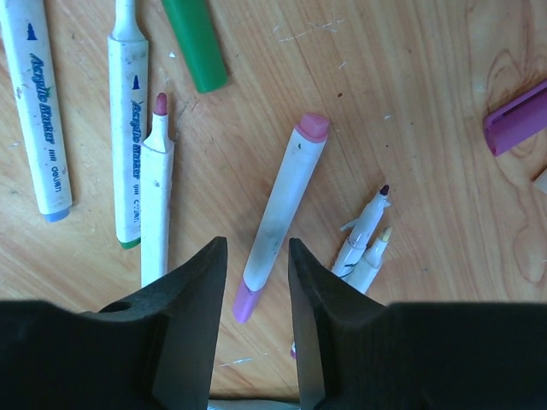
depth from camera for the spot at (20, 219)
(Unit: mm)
161 mm
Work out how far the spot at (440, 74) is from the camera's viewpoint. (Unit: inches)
5 in
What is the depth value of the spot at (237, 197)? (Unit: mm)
150 mm
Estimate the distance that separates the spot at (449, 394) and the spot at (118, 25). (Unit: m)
0.12 m
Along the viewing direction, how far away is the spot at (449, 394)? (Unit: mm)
29 mm
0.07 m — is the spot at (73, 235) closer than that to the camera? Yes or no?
No
